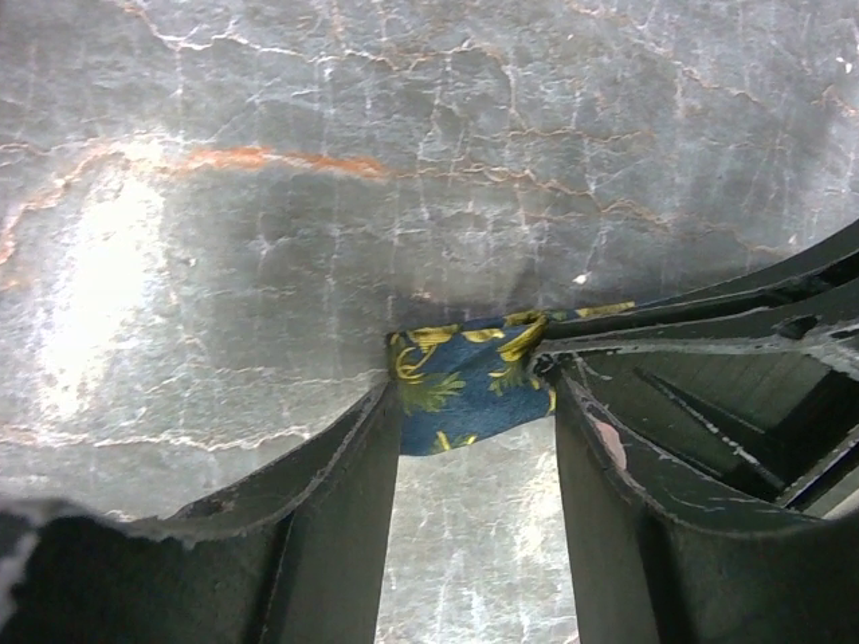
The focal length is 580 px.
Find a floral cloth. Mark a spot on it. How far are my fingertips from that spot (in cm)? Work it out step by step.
Where the fingertips would meet: pixel (475, 396), depth ≈ 14.9 cm
Floral cloth: pixel (471, 392), depth ≈ 17.5 cm
Ahead = object depth − fingertip depth = 17.5 − 14.9 = 2.6 cm
Right of the fingertips ≈ -0.1 cm
Down from the fingertips ≈ 0.2 cm
Distance = √(ahead² + right² + down²) = √(2.6² + (-0.1)² + 0.2²) = 2.6 cm
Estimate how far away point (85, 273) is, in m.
0.153
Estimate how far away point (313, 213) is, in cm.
17.2
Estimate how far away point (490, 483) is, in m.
0.213
